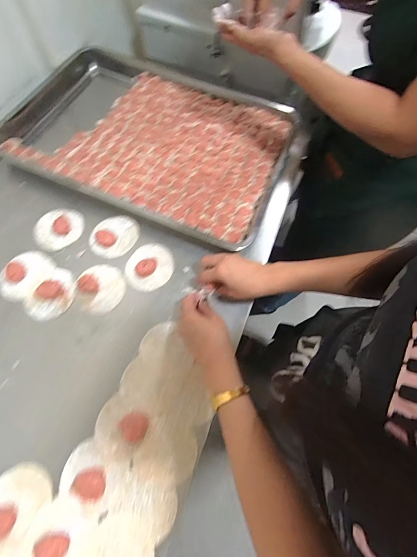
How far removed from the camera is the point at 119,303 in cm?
53.4

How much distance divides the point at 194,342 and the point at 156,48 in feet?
2.77

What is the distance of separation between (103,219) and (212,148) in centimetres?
27.4

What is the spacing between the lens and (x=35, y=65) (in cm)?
60.8

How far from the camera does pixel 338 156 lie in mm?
604

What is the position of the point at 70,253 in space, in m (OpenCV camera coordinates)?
(-0.257, -0.053, 0.554)

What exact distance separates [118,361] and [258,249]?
32.1 cm

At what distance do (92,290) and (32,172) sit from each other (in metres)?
0.28

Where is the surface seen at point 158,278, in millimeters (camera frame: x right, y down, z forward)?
(-89, -8, 543)

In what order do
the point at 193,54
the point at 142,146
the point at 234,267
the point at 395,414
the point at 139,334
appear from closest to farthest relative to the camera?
the point at 395,414, the point at 234,267, the point at 139,334, the point at 142,146, the point at 193,54

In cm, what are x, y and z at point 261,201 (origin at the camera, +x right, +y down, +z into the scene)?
(10.6, -16.0, 57.5)

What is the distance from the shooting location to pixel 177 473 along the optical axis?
46.2cm

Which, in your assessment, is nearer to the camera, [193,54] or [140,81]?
[140,81]

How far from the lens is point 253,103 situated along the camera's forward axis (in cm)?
63.9

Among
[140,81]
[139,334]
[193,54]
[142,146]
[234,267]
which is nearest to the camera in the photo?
[234,267]

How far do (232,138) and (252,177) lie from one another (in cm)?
11.4

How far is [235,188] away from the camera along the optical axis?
578mm

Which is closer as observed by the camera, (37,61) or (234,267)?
(234,267)

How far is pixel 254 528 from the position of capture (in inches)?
12.31

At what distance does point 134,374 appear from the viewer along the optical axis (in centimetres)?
49.0

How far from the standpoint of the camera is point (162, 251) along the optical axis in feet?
1.83

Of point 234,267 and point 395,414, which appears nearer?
point 395,414

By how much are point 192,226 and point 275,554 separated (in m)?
0.42
